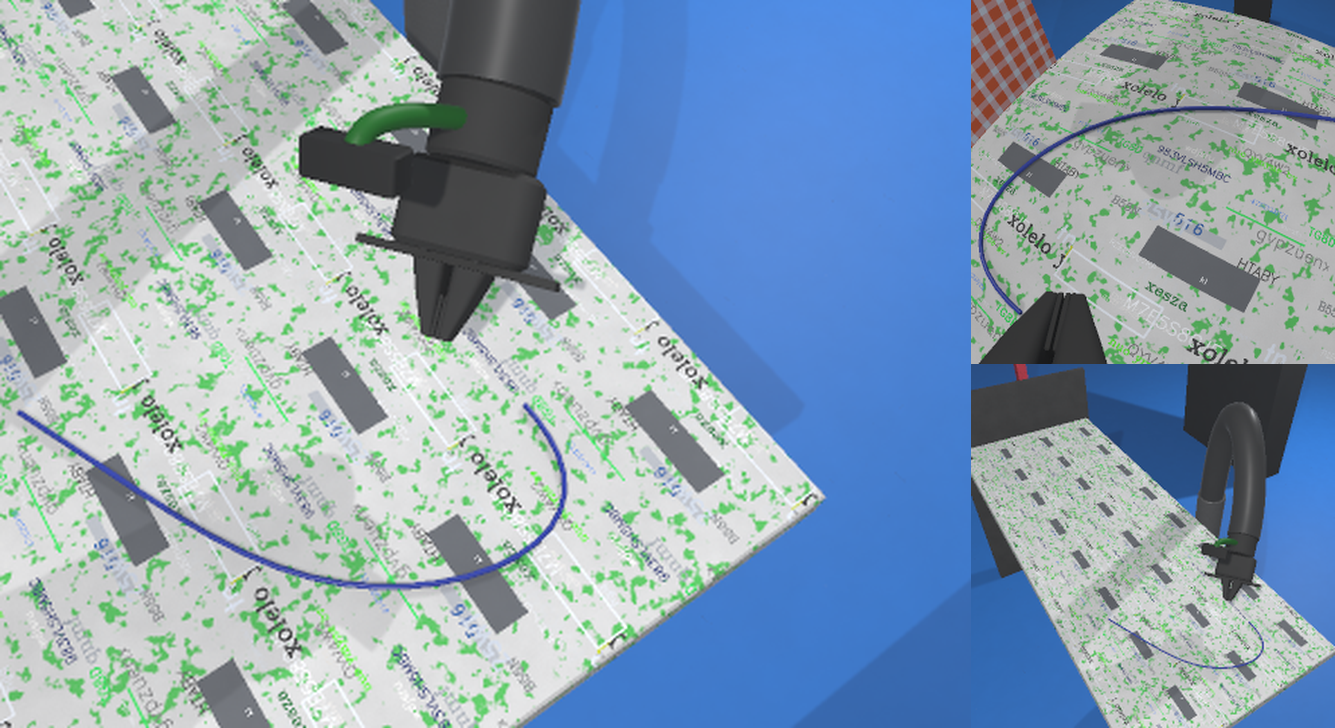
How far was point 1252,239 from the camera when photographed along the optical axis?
6.67 inches

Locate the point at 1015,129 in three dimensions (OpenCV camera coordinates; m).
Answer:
(-0.132, -0.050, 0.242)

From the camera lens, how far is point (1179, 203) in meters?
0.188

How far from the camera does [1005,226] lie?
0.634 feet

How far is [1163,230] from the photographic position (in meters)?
0.180

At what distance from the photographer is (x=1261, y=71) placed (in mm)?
244

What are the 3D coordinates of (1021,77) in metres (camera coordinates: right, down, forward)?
(-0.311, -0.249, 0.576)

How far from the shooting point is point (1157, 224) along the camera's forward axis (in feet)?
0.598

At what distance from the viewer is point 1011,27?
48.4 cm

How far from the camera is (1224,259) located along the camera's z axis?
0.544 feet

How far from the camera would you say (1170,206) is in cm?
18.8

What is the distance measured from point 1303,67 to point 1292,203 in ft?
0.524

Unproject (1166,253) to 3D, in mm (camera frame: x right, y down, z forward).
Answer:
(9, 45, 172)
